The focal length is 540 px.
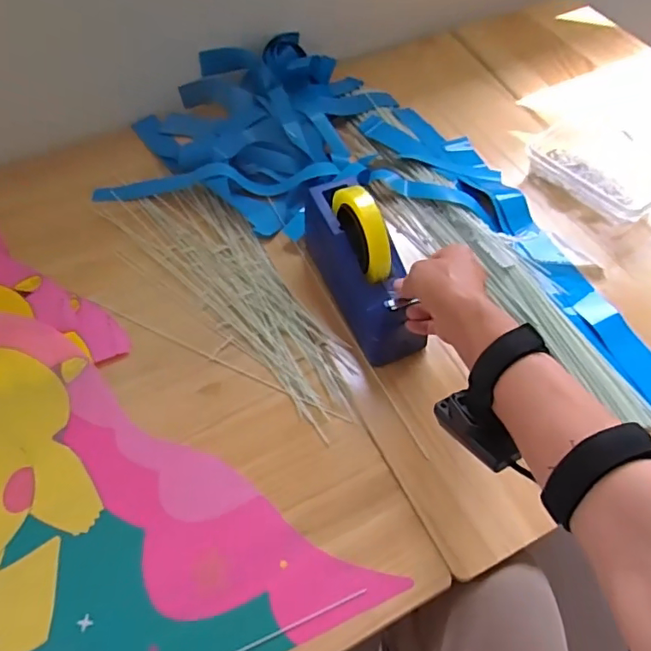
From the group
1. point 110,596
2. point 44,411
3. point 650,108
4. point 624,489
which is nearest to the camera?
point 624,489

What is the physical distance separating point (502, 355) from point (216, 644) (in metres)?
0.343

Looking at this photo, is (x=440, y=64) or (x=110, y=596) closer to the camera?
(x=110, y=596)

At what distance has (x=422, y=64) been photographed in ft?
2.917

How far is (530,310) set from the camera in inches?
24.73

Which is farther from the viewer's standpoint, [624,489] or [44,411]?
[44,411]

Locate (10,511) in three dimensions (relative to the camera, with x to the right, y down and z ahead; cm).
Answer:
(-30.3, 17.9, 52.3)

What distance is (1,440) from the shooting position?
0.561 metres

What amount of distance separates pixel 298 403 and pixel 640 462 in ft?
1.166

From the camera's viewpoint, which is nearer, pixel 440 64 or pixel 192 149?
pixel 192 149

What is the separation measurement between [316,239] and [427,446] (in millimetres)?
271

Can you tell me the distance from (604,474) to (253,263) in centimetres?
48.9

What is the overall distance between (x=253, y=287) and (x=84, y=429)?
0.245 m

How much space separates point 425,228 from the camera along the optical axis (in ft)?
2.336

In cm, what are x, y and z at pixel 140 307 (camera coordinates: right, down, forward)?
(-22.2, -2.1, 65.9)

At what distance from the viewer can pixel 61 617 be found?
1.552 feet

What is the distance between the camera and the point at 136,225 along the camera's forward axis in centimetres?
72.9

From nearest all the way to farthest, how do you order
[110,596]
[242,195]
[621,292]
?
[110,596] → [621,292] → [242,195]

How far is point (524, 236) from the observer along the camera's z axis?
68.1 cm

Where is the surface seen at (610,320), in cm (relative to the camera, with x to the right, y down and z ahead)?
(33.1, -0.6, 63.0)

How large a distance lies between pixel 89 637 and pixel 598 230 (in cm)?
73.1

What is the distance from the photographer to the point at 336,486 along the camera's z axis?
1.754 ft

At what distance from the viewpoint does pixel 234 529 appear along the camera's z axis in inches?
20.08
